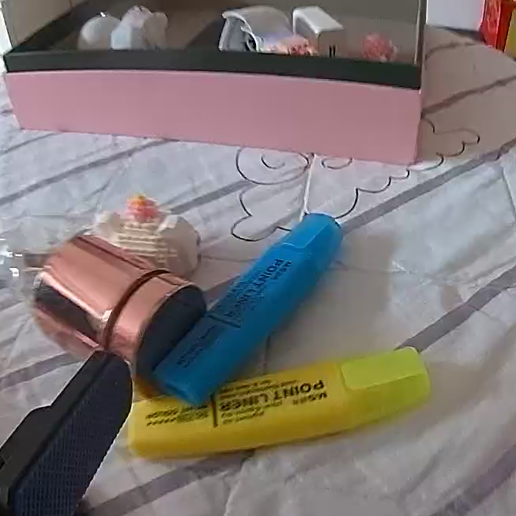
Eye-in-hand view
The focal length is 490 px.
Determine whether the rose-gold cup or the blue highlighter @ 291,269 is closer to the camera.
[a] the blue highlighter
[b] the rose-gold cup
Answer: b
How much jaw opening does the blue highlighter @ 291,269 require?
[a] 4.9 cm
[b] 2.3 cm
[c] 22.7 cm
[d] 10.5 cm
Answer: b
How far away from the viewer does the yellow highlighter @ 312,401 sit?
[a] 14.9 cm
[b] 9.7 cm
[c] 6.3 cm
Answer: a
